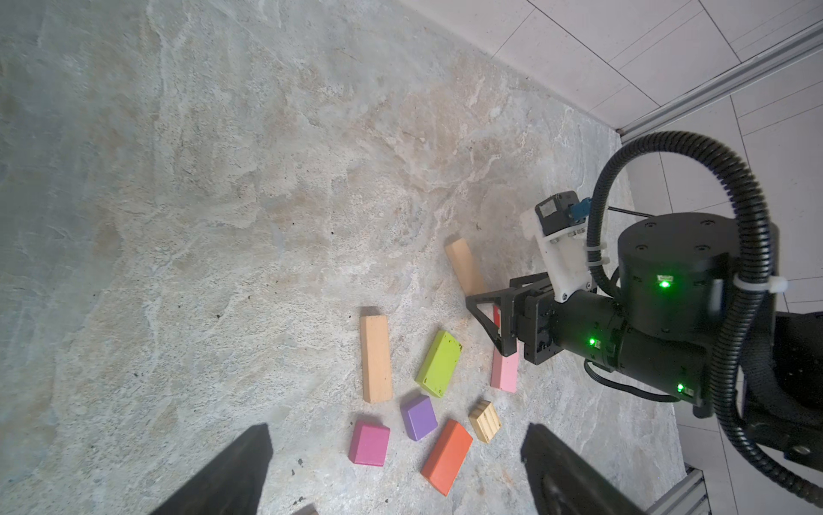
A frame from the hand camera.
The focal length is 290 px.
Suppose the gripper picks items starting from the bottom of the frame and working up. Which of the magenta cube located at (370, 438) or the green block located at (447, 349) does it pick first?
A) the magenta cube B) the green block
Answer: A)
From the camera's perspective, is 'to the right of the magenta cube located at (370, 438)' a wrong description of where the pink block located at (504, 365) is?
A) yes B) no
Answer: B)
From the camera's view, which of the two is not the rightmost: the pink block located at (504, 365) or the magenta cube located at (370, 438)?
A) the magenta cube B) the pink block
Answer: A)
